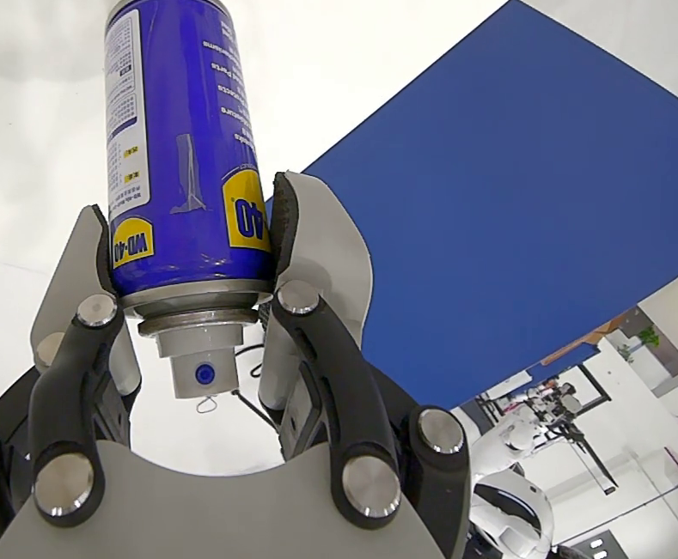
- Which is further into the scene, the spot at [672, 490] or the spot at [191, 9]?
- The spot at [672, 490]
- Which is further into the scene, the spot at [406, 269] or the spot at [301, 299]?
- The spot at [406, 269]
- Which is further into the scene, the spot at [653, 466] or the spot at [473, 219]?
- The spot at [653, 466]
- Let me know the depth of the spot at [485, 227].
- 56.4 centimeters
